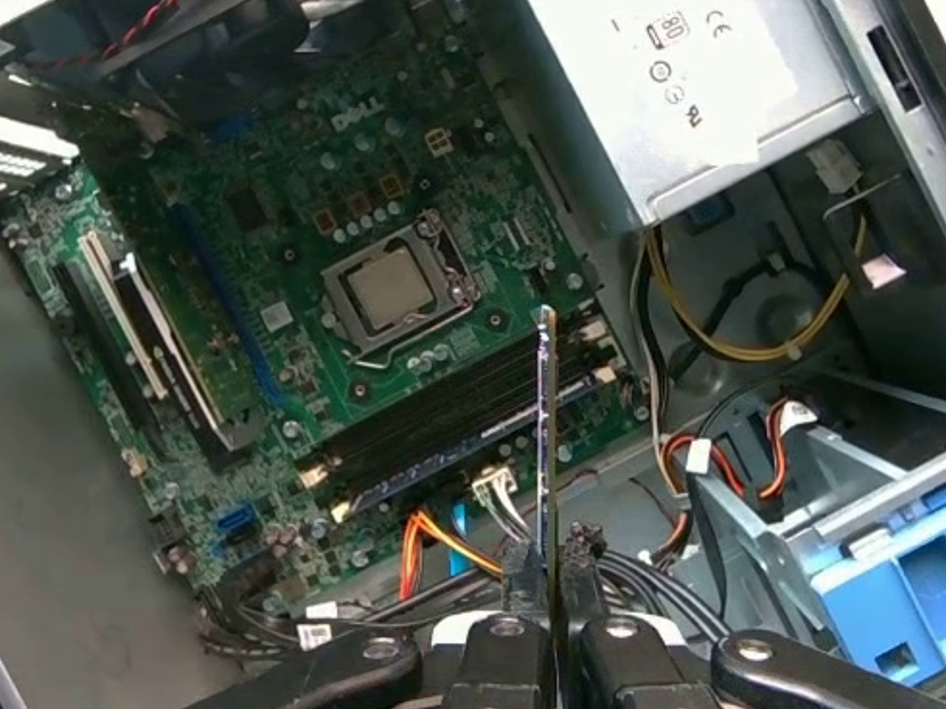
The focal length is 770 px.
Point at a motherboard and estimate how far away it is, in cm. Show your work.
Pixel: (295, 291)
Endpoints: (93, 397), (541, 185)
Size in the image = √((541 − 93)² + (397 − 185)²) = 496 px
Actual size ≈ 24.3 cm
Depth = focal length × actual size / size in the image = 770 × 24.3 / 496 = 37.7 cm
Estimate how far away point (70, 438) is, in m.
0.348
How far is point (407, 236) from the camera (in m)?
0.369
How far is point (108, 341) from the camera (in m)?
0.366
